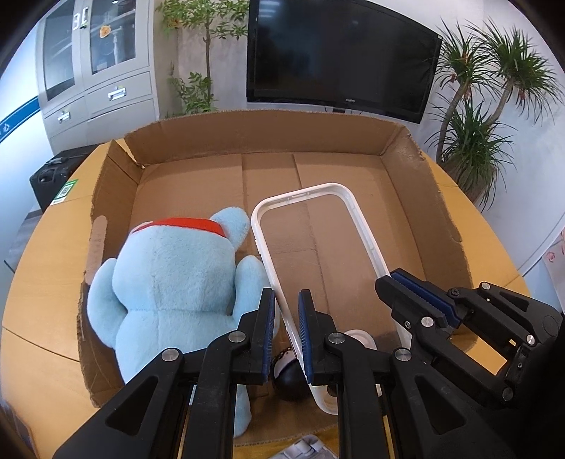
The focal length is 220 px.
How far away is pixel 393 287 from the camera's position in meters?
0.114

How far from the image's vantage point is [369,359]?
7.0 cm

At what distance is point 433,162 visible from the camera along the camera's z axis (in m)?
0.658

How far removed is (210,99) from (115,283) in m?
1.248

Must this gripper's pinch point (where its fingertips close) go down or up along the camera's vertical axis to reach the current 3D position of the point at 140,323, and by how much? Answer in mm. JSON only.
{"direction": "down", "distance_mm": 28}

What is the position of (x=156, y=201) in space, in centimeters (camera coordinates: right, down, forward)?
(-17.2, -5.3, 26.5)

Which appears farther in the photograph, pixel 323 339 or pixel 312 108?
pixel 312 108

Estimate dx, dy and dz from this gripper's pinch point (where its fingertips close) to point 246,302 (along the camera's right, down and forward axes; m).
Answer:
(-0.026, 0.015, 0.034)

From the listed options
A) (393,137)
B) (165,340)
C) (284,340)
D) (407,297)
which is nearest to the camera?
(407,297)

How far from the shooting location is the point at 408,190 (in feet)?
0.973

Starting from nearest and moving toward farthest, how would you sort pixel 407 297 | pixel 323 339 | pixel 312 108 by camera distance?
1. pixel 323 339
2. pixel 407 297
3. pixel 312 108

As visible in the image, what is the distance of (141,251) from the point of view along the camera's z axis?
0.147m

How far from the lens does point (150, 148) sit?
25.8 cm

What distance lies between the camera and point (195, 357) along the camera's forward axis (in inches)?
2.77

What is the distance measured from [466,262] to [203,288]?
0.967ft

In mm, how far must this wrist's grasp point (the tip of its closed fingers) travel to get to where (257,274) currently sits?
51

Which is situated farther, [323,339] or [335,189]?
[335,189]

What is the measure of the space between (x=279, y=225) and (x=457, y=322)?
0.727ft

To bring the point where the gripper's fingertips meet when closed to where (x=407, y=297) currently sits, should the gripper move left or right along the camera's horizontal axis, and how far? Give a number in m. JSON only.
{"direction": "right", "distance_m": 0.071}

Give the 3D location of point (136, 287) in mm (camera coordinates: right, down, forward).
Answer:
(-111, 37, 138)

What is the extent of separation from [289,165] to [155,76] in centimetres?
86.1

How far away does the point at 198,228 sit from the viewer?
0.175 meters

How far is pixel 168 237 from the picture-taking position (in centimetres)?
15.6

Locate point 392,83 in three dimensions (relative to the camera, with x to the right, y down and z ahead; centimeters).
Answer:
(60.8, -84.7, 85.0)

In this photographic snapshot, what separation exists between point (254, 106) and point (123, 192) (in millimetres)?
1080

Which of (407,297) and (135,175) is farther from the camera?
(135,175)

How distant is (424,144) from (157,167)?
1712mm
